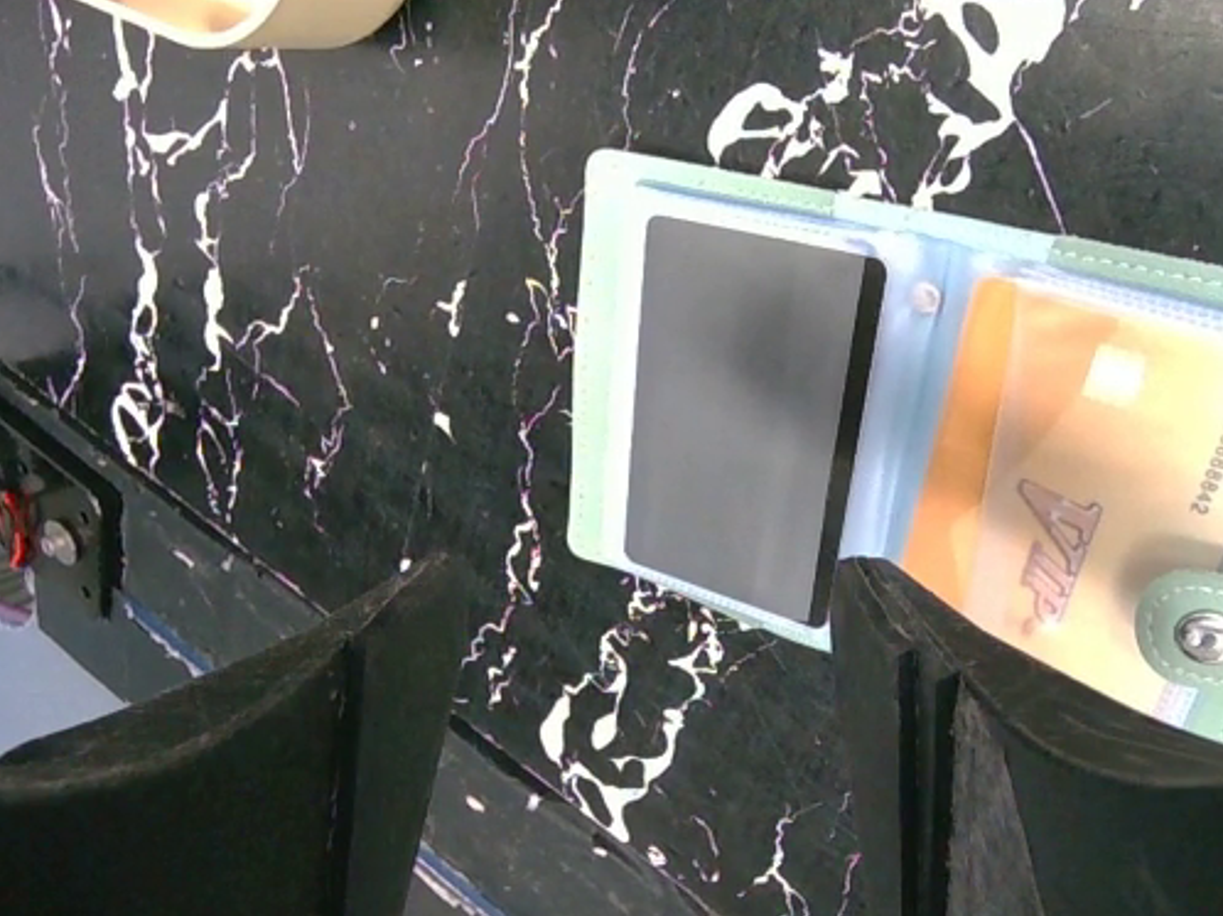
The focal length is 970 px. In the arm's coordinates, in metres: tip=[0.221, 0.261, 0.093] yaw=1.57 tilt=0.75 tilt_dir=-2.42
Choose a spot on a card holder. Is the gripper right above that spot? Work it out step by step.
Card holder: pixel (821, 379)
Where the gripper would land: (826, 449)
Error right in the picture ~ -0.001 m
Error up in the picture ~ 0.015 m
Picture right, in the arm's axes = (cos(yaw), sin(yaw)) = (cos(1.57), sin(1.57)) = (0.001, 1.000)
Picture up, in the arm's axes = (-sin(yaw), cos(yaw)) = (-1.000, 0.001)
Move = error right * picture right + error up * picture up = -0.001 * (0.001, 1.000) + 0.015 * (-1.000, 0.001) = (-0.015, -0.001) m
Target = tip + move = (0.221, 0.261) + (-0.015, -0.001) = (0.206, 0.260) m
Length of the move = sqrt((-0.015)**2 + (-0.001)**2) = 0.015 m
Lined up (within 0.02 m)? 0.015 < 0.02, so yes
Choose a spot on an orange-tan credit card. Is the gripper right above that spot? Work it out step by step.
Orange-tan credit card: pixel (1108, 435)
Where the gripper would land: (826, 449)
Error right in the picture ~ 0.055 m
Error up in the picture ~ 0.012 m
Picture right, in the arm's axes = (cos(yaw), sin(yaw)) = (cos(1.57), sin(1.57)) = (0.001, 1.000)
Picture up, in the arm's axes = (-sin(yaw), cos(yaw)) = (-1.000, 0.001)
Move = error right * picture right + error up * picture up = 0.055 * (0.001, 1.000) + 0.012 * (-1.000, 0.001) = (-0.012, 0.055) m
Target = tip + move = (0.221, 0.261) + (-0.012, 0.055) = (0.209, 0.316) m
Length of the move = sqrt((-0.012)**2 + 0.055**2) = 0.056 m
Lined up (within 0.02 m)? 0.056 >= 0.02, so no
